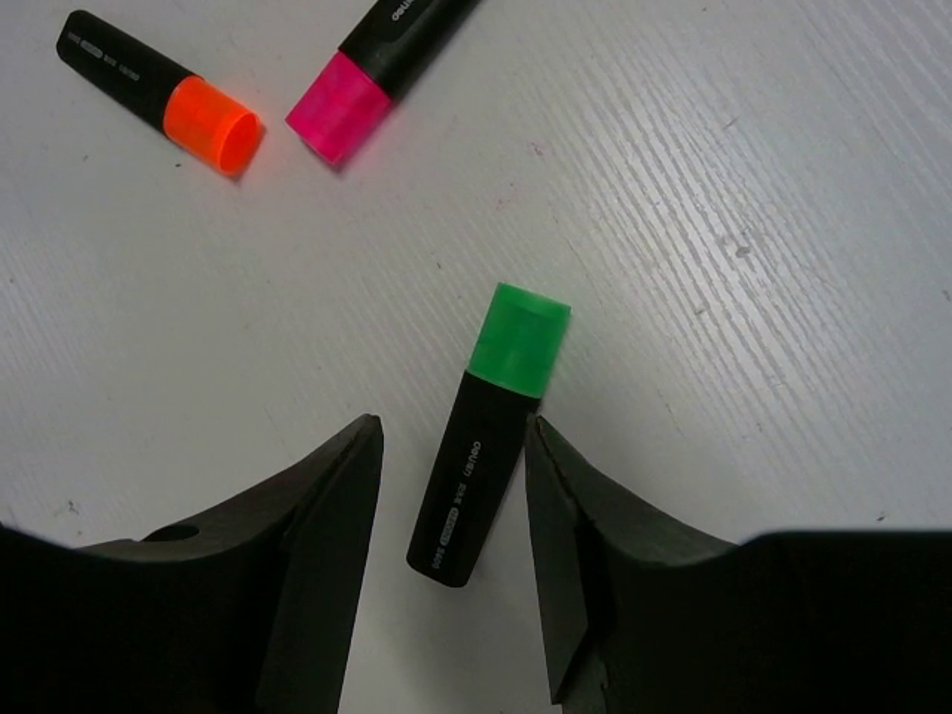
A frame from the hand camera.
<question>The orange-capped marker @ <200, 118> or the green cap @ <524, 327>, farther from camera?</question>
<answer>the orange-capped marker</answer>
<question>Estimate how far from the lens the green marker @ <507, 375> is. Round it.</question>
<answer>19 cm</answer>
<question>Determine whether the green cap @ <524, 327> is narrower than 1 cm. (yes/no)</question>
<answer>no</answer>
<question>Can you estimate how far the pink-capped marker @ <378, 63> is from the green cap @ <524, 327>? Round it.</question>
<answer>11 cm</answer>
